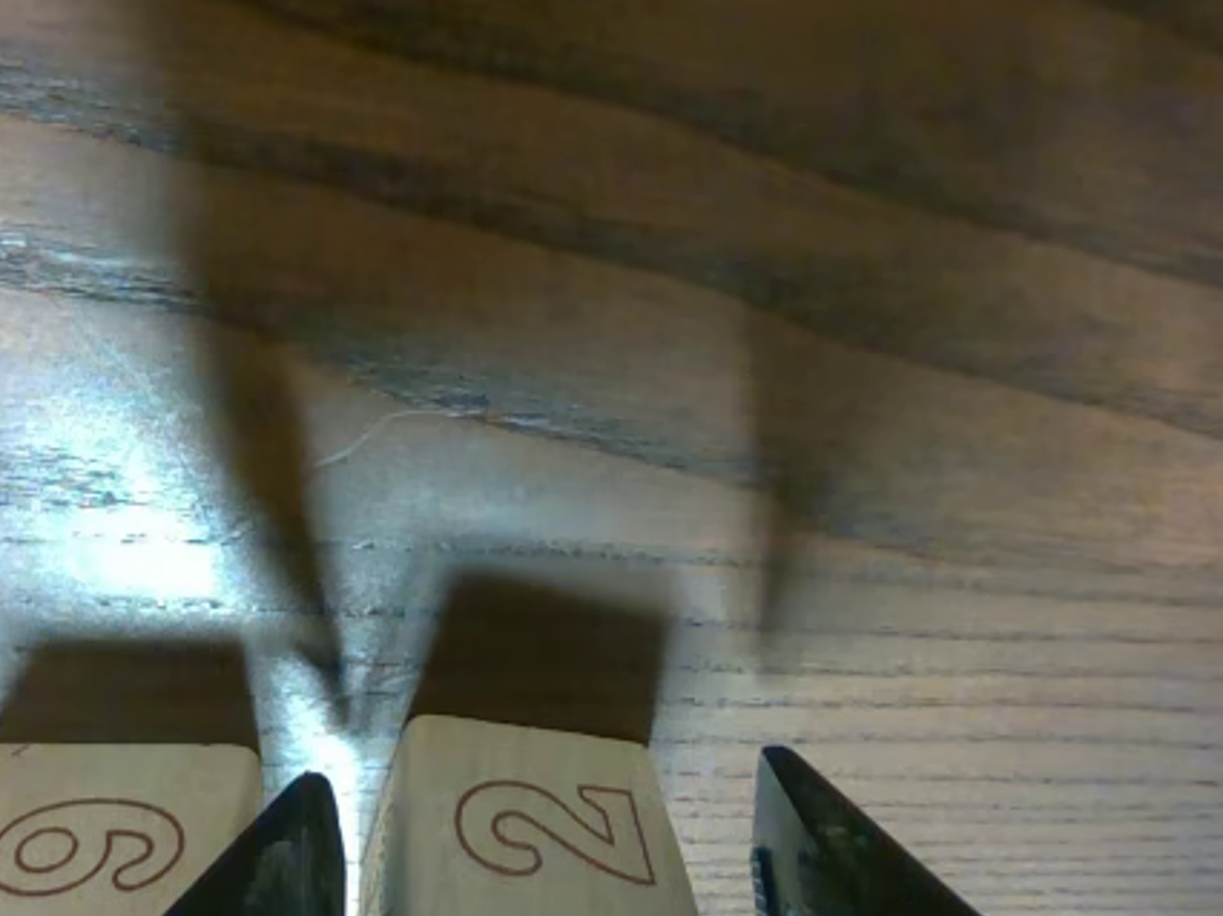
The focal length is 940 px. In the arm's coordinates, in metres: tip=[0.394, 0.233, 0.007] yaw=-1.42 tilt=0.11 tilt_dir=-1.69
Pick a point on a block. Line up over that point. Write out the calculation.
Block: at (526, 905)
Where the gripper would land: (519, 840)
Offset right in the image ≈ -0.001 m
Offset up in the image ≈ 0.003 m
Image right, in the arm's axes = (cos(yaw), sin(yaw)) = (cos(-1.42), sin(-1.42)) = (0.150, -0.989)
Image up, in the arm's axes = (-sin(yaw), cos(yaw)) = (0.989, 0.150)
Move = offset right × image right + offset up × image up = -0.001 × (0.150, -0.989) + 0.003 × (0.989, 0.150) = (0.003, 0.001) m
Goal = tip + move = (0.394, 0.233) + (0.003, 0.001) = (0.397, 0.234) m
Length of the move = √(0.003² + 0.001²) = 0.003 m
Lined up before the move (within 0.02 m)? 0.003 < 0.02, so yes
